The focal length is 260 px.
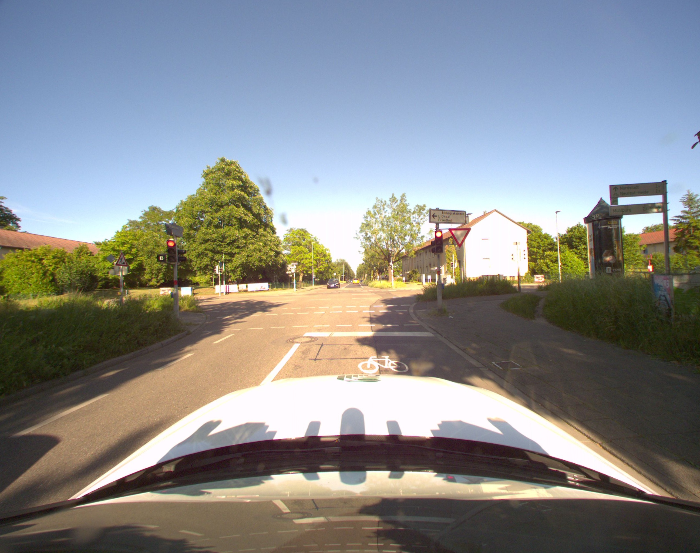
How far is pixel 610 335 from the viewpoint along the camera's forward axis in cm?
528

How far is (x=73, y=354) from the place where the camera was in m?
4.59

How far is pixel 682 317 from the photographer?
4594mm

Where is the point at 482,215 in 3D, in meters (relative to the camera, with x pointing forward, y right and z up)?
(39.36, 19.20, 8.78)

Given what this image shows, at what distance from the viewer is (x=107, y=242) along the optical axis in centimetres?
3194

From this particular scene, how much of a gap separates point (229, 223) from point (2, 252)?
31832 millimetres

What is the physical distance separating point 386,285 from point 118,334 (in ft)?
96.3

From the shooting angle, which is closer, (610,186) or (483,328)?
(610,186)

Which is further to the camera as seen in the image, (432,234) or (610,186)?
(432,234)

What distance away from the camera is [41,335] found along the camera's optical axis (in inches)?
197

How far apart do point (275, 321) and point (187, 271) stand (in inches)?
1116

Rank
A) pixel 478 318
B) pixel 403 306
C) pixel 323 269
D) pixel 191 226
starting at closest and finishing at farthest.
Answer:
pixel 478 318 → pixel 403 306 → pixel 191 226 → pixel 323 269

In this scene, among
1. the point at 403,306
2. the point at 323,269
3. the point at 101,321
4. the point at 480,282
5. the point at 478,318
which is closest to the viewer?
the point at 101,321

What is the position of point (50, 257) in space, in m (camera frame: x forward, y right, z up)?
(31.68, -36.77, 2.13)

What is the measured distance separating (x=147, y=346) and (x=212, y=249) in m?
25.8

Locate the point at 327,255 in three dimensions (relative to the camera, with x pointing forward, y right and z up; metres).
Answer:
(53.53, -5.50, 3.88)

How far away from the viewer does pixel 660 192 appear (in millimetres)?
5126

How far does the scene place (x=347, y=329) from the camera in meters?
7.54

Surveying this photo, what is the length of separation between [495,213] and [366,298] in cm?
2876

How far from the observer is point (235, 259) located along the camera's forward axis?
31148mm

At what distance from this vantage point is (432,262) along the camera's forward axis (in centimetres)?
4987

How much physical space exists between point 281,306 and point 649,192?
46.8 feet

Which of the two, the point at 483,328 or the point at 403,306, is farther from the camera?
the point at 403,306
